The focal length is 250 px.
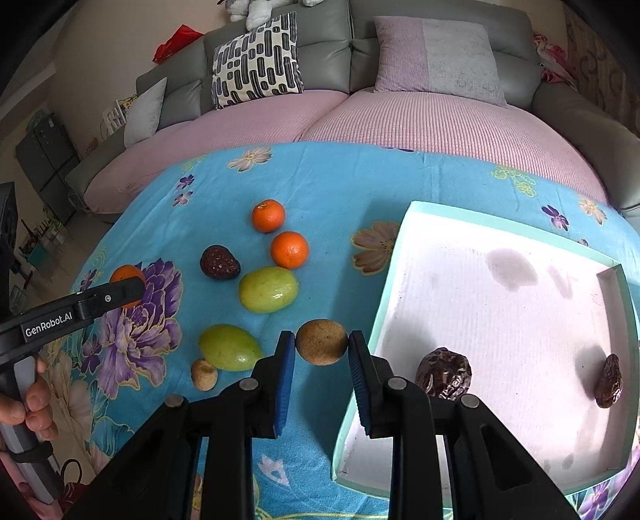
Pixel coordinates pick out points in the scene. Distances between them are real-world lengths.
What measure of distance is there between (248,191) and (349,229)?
16.9cm

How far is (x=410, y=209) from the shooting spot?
203mm

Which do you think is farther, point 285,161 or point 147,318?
point 285,161

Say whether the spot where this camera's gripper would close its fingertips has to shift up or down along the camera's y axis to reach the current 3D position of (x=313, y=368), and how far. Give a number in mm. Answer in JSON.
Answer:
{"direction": "down", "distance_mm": 32}

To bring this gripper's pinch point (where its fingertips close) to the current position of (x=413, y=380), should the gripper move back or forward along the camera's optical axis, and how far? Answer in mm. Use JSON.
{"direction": "forward", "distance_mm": 21}

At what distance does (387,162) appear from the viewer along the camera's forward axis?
30.8 centimetres

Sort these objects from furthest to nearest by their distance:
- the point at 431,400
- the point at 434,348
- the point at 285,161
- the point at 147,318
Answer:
1. the point at 285,161
2. the point at 147,318
3. the point at 434,348
4. the point at 431,400

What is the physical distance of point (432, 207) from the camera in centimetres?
20.2

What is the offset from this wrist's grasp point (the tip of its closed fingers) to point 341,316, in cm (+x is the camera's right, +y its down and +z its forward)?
(1.7, -0.4, 6.4)

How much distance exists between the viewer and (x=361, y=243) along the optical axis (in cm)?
23.5

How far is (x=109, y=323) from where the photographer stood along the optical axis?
0.768ft

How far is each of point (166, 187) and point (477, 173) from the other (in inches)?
21.38

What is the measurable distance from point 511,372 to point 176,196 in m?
0.515

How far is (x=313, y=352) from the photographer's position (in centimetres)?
11.5

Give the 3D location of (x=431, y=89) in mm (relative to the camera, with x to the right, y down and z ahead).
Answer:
(313, -521, 485)

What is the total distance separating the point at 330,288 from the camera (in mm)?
211

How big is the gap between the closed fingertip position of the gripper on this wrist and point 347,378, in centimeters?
5.3

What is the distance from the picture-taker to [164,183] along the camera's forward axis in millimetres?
420

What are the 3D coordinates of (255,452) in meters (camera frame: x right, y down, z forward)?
(-0.046, 0.127, 0.138)

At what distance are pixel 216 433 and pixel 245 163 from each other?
421mm

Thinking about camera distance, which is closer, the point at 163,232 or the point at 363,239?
the point at 363,239

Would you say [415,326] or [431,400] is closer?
[431,400]

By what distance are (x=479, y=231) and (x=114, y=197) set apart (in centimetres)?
128.5

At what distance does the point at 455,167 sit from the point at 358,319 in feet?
0.858

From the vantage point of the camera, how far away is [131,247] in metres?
0.314

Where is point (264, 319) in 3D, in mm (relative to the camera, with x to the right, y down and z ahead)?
(-47, 38, 204)

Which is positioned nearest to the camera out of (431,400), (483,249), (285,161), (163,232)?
(431,400)
